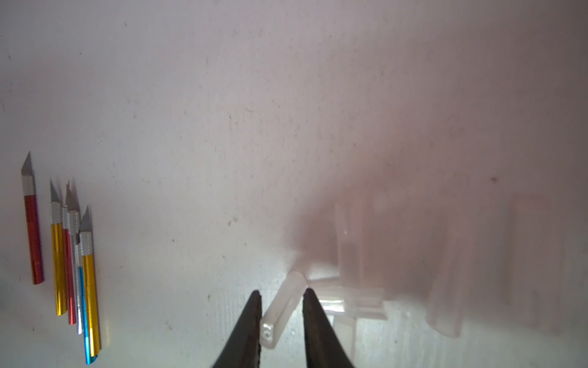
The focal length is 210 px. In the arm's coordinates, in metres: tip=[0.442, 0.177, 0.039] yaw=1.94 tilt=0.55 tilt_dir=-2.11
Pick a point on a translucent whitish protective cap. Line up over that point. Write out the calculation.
Translucent whitish protective cap: pixel (274, 320)
Going straight down, the gripper lands at: (302, 273)
Gap right in the image ≈ -0.008 m
Gap up in the image ≈ -0.013 m
Image right, in the arm's axes = (cos(yaw), sin(yaw)) = (cos(1.94), sin(1.94)) = (-0.361, 0.933)
Image up, in the arm's axes = (-sin(yaw), cos(yaw)) = (-0.933, -0.361)
Move = gap right × image right + gap up × image up = -0.008 × (-0.361, 0.933) + (-0.013) × (-0.933, -0.361) = (0.015, -0.003) m
Target = tip + move = (0.442, 0.177) + (0.015, -0.003) = (0.457, 0.174) m
Distance to move = √(0.015² + (-0.003)²) = 0.015 m
Lined up to begin with (within 0.02 m)? 0.015 < 0.02, so yes
